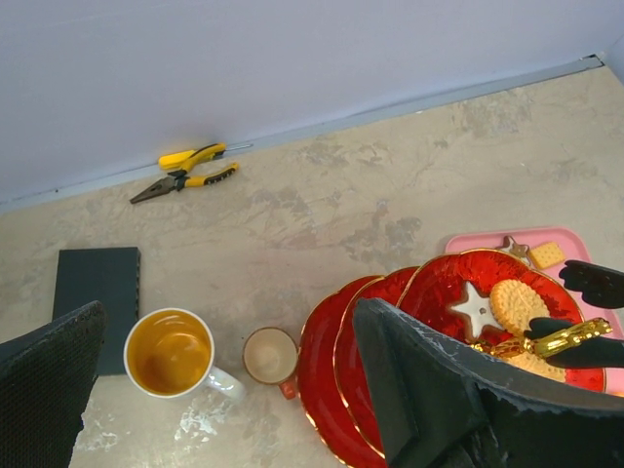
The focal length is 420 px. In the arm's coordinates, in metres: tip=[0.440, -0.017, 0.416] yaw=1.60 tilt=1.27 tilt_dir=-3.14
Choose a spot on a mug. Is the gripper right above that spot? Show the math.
Mug: pixel (271, 350)
Where the gripper would land: (229, 390)
Error right in the image ≈ 0.052 m
Error up in the image ≈ 0.056 m
Image right, in the arm's axes = (cos(yaw), sin(yaw)) = (cos(1.60), sin(1.60)) = (-0.029, 1.000)
Image up, in the arm's axes = (-sin(yaw), cos(yaw)) = (-1.000, -0.029)
Move = error right · image right + error up · image up = 0.052 · (-0.029, 1.000) + 0.056 · (-1.000, -0.029) = (-0.058, 0.050) m
Target = tip + move = (0.440, -0.017) + (-0.058, 0.050) = (0.382, 0.033) m
Length of the move = √((-0.058)² + 0.050²) = 0.077 m
Lined up (within 0.02 m)? 0.077 ≥ 0.02, so no
